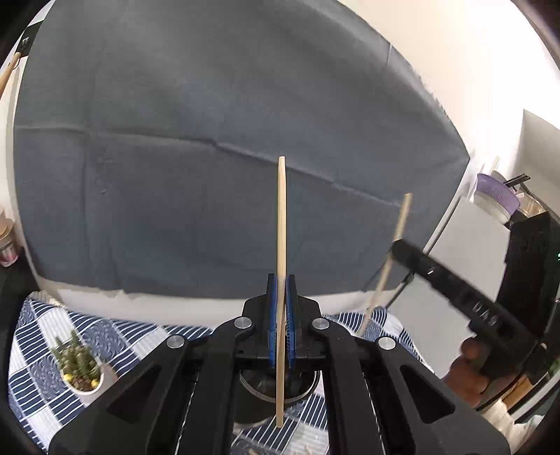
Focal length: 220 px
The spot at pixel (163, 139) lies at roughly 23 cm from the camera.
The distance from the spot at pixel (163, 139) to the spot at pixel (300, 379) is 33 cm.
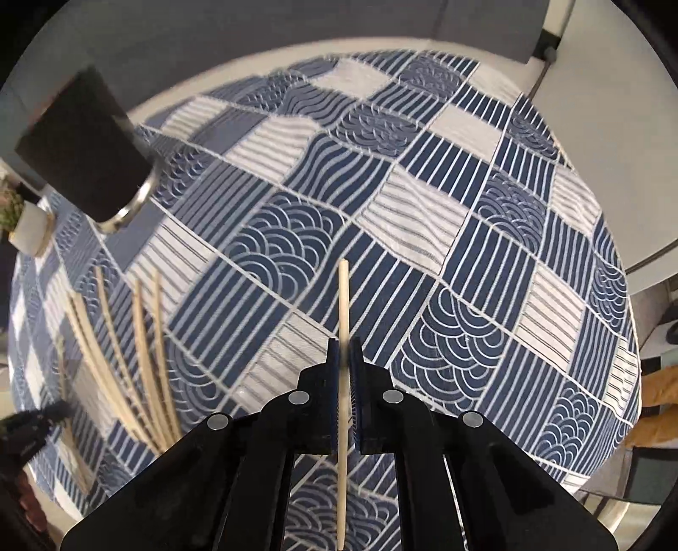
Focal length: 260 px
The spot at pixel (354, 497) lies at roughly 13 cm from the camera.
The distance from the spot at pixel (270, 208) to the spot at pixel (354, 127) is 11 cm.
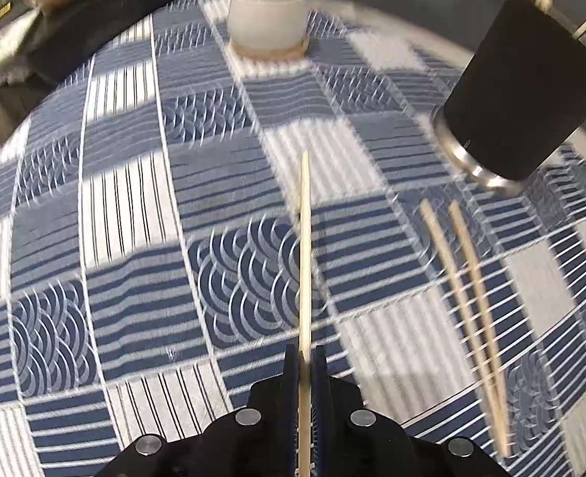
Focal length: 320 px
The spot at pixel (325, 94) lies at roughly 30 cm from the camera.
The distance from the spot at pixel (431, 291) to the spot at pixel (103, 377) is 24 cm.
